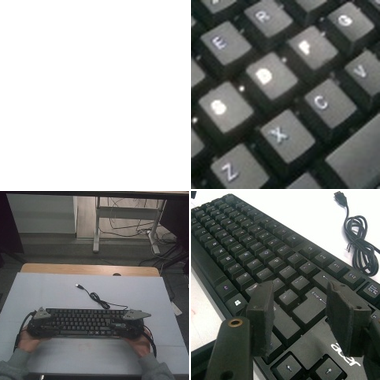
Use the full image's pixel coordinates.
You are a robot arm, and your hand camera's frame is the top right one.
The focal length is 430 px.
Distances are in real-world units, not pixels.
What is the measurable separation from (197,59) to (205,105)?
0.76 inches

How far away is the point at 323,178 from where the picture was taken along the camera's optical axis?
0.439 feet

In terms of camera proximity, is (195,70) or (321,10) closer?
(195,70)

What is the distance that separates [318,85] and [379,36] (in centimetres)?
3.3

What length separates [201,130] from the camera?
0.435 ft

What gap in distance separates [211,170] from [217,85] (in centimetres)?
3.0

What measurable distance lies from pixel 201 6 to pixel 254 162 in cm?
6.0

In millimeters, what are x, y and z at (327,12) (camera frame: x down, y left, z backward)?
(-31, -16, -161)

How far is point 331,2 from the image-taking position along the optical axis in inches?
6.33

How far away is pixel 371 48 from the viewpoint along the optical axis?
6.24 inches

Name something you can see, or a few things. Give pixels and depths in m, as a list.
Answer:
- letter keys (284, 136): 0.133 m

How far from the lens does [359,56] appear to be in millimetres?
150

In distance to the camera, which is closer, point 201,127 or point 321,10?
point 201,127

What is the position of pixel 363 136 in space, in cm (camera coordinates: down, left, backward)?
(1.4, -2.5, -13.9)

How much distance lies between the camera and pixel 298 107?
142mm

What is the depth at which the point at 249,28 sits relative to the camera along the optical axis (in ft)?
0.49

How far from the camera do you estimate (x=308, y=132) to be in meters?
0.14
